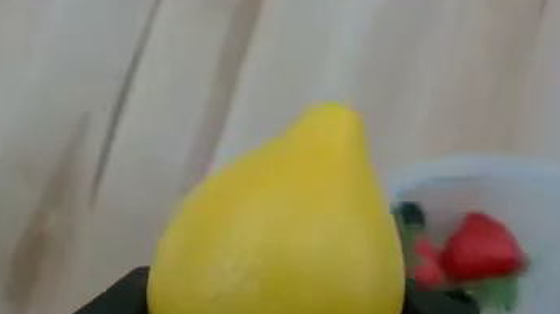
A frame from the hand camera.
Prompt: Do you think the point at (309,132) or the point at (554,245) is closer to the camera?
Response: the point at (309,132)

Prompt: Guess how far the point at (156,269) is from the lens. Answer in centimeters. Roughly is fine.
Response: around 9 cm

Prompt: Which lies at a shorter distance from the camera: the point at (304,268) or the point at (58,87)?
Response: the point at (304,268)

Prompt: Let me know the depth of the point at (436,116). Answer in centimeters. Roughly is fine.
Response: around 26 cm

